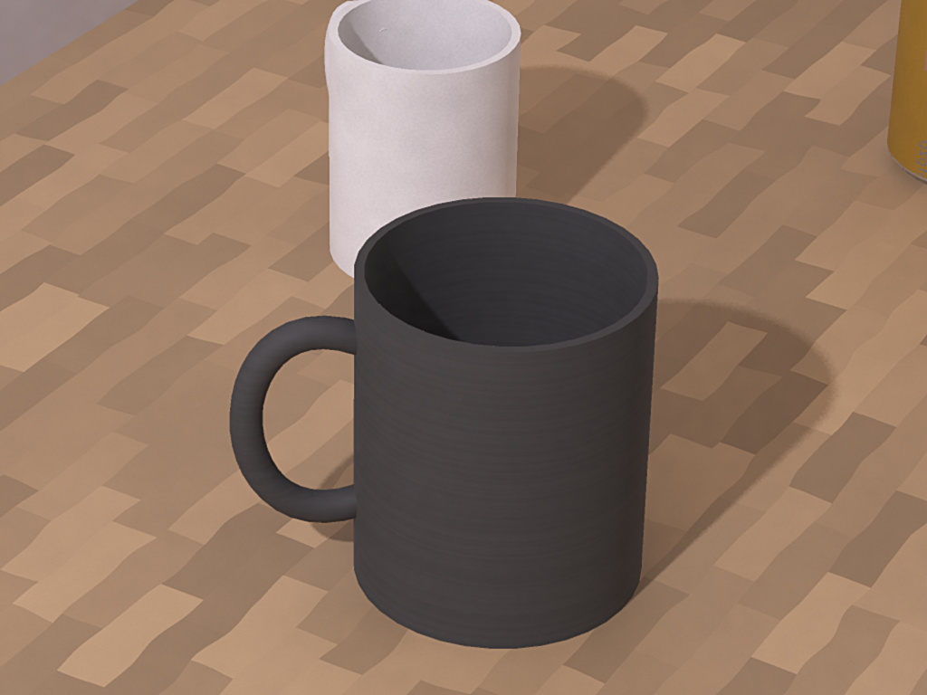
The spot at (x=504, y=129) is further than the mug near (x=484, y=434) by how much (inches)? Leave out the unit. Answer: 7.6
Depth reading at the spot at (x=344, y=4) (inches)? Leave out the unit. Answer: 44.8
Report the depth value at the spot at (x=635, y=3). Give it in inches. Leave out the unit. Answer: 51.5
Check if the spot at (x=640, y=491) is closer to camera than the spot at (x=395, y=214). Return a boolean. Answer: true
